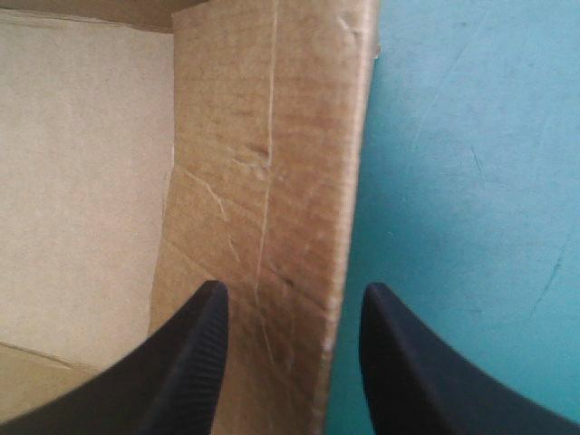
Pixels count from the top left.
### How far does pixel column 79, row 65 lie from the point of view of this shot?
(A) 8.4 inches (B) 4.3 inches (C) 16.2 inches (D) 2.2 inches
A

### Checking: how far is pixel column 555, row 89 from my camera right now?
(A) 3.7 inches (B) 7.2 inches
B

### How far away does pixel column 370, row 145 sit from the point where this was shot?
(A) 12.7 inches (B) 7.9 inches (C) 4.9 inches (D) 20.6 inches
B

### What's the distance from my viewpoint to pixel column 423, row 143?
(A) 7.7 inches (B) 35.4 inches (C) 16.5 inches (D) 75.9 inches
A

### please estimate depth for pixel column 472, row 120
(A) 7.5 inches (B) 24.3 inches (C) 13.5 inches (D) 4.2 inches
A

### Give me the depth of pixel column 520, row 188.
(A) 30.4 inches (B) 15.0 inches (C) 7.4 inches
C

### Need depth of pixel column 156, row 158 from the camera.
(A) 5.3 inches (B) 8.2 inches
B

